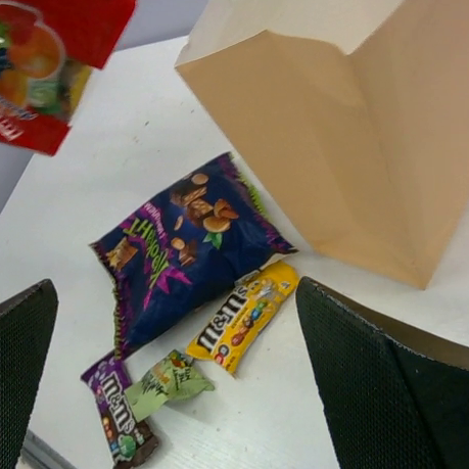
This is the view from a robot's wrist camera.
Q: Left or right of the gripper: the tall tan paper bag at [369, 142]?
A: right
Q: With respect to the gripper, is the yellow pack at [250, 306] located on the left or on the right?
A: right
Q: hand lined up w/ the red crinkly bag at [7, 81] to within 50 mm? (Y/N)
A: N
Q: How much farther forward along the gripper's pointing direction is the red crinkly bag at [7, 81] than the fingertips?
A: 17.3 cm
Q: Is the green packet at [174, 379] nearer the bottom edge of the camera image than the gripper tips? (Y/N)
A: Y
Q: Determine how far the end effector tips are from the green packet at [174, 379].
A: 28.5 cm
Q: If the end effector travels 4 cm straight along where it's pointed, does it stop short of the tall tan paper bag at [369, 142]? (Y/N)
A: Y
